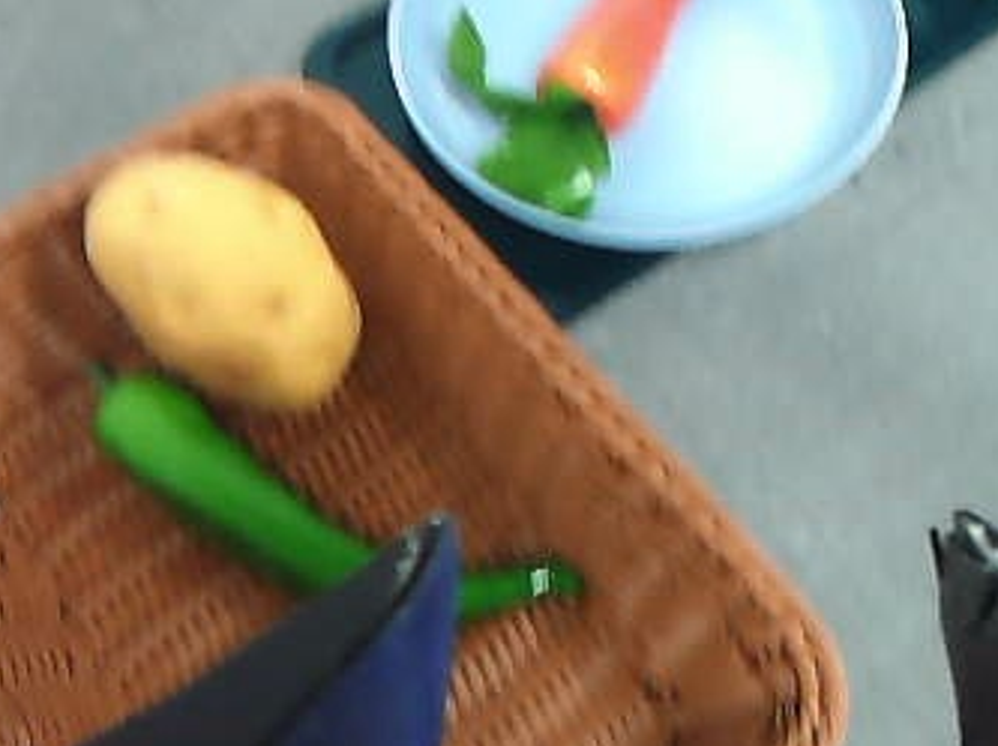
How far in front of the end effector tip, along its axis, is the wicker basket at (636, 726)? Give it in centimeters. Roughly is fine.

23 cm

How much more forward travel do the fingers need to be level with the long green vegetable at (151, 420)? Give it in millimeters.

269 mm

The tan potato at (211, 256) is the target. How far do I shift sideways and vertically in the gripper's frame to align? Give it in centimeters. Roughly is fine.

15 cm to the left, 6 cm down

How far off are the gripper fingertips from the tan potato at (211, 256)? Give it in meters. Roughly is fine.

0.32 m

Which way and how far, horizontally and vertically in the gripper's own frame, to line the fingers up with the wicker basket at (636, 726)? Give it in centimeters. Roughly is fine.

2 cm to the left, 20 cm down

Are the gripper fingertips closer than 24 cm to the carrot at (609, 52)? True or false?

false

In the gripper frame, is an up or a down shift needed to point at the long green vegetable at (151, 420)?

down

